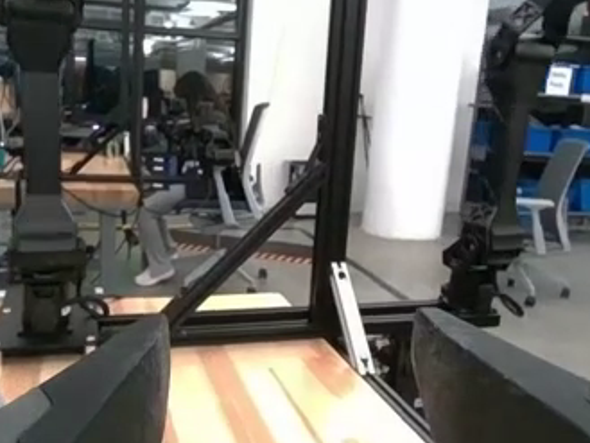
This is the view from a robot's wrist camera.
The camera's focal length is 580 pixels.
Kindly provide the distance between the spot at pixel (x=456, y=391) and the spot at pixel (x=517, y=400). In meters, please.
0.016 m

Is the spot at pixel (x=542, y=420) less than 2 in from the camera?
no

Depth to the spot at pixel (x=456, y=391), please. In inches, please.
3.6 in

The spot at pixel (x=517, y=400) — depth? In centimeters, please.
7.5 cm

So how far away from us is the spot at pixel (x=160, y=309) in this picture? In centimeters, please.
79.6 cm

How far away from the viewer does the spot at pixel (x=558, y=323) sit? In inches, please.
135.2 in

